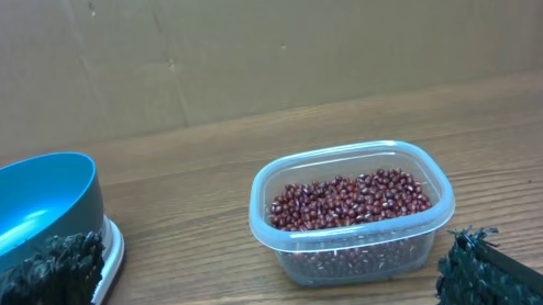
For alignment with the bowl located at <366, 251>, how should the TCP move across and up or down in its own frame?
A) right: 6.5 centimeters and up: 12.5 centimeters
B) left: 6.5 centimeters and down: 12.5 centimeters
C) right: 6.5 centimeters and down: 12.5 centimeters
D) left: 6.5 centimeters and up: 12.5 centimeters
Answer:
C
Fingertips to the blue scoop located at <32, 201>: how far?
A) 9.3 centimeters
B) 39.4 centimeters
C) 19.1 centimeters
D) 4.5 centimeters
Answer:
B
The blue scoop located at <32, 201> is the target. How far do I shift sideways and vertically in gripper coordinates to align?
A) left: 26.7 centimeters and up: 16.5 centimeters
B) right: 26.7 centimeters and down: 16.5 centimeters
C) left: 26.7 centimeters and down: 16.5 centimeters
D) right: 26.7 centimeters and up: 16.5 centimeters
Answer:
C
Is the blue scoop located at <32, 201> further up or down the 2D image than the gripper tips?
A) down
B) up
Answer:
B
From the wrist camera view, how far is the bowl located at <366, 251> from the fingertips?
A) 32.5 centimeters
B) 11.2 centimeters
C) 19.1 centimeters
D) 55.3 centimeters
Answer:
C
